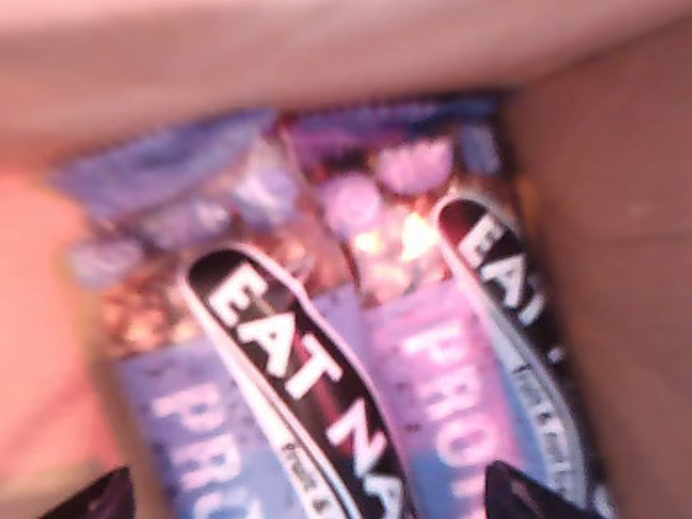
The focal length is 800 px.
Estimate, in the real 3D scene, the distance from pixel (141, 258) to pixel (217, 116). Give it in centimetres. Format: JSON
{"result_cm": 2.6}
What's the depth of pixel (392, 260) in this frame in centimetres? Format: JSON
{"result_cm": 13.6}
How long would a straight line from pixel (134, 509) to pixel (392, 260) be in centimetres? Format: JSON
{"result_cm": 6.2}
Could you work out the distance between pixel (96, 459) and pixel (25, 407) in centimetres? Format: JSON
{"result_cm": 1.5}
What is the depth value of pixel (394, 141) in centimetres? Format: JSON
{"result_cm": 13.8}
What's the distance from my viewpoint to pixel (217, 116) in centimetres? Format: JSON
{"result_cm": 12.3}
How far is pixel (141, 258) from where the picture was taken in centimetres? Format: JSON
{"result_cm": 12.7}
